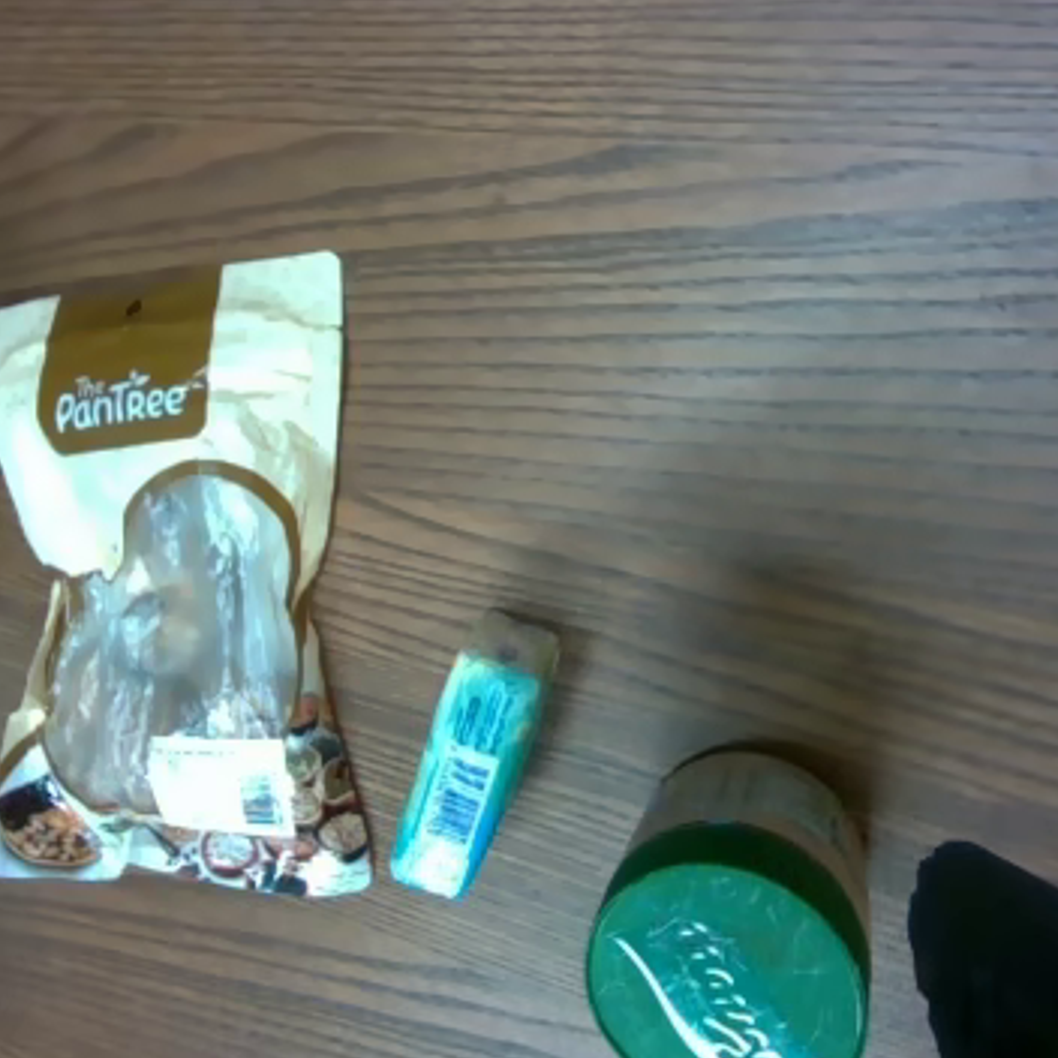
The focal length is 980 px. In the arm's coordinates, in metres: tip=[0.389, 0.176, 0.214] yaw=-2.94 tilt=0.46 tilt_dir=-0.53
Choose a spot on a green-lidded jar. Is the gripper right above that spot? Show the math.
Green-lidded jar: at (728, 969)
Spot straight below the gripper: (701, 561)
Error right in the picture ~ 0.019 m
Error up in the picture ~ -0.080 m
Picture right, in the arm's axes = (cos(yaw), sin(yaw)) = (cos(-2.94), sin(-2.94)) = (-0.980, -0.200)
Picture up, in the arm's axes = (-sin(yaw), cos(yaw)) = (0.200, -0.980)
Move = error right * picture right + error up * picture up = 0.019 * (-0.980, -0.200) + (-0.080) * (0.200, -0.980) = (-0.035, 0.075) m
Target = tip + move = (0.389, 0.176) + (-0.035, 0.075) = (0.354, 0.251) m
Distance to move = sqrt((-0.035)**2 + 0.075**2) = 0.083 m
Lined up (within 0.02 m)? 0.083 >= 0.02, so no
